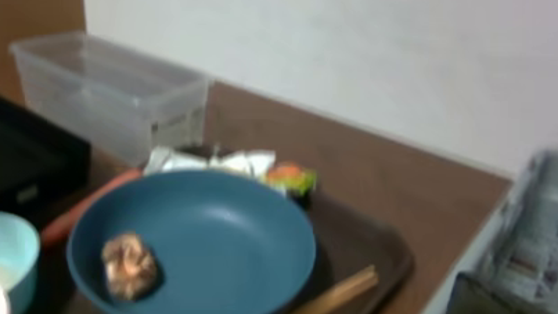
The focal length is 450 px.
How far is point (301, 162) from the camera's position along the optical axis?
598 mm

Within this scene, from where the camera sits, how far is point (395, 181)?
0.579 metres

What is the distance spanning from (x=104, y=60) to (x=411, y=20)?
0.461 metres

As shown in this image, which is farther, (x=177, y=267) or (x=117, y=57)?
(x=117, y=57)

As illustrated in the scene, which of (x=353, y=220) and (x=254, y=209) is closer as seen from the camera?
(x=254, y=209)

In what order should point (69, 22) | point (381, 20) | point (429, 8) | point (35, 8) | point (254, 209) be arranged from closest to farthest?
point (254, 209) < point (429, 8) < point (381, 20) < point (35, 8) < point (69, 22)

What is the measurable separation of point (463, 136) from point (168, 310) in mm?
457

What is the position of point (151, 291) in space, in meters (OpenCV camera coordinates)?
(-0.107, 0.112, 0.366)

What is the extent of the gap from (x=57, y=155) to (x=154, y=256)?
23.5cm

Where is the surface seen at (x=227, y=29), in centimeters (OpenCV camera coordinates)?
(-9.2, -22.6, 79.0)

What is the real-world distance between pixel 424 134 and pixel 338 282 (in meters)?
0.326

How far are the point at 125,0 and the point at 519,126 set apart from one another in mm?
761

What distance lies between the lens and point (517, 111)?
582mm

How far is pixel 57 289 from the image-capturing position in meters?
0.355

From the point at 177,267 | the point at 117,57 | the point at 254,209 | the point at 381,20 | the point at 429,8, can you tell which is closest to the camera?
the point at 177,267

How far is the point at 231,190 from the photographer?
0.449 m

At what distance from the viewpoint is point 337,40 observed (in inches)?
26.78

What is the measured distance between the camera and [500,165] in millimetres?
616

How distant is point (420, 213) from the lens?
0.523 meters

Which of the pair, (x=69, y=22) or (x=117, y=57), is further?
(x=69, y=22)

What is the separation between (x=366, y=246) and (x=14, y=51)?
2.201ft

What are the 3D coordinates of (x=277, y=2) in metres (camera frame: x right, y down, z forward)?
(-0.004, -0.246, 0.713)

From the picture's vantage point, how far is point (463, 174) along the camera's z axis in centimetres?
61.1
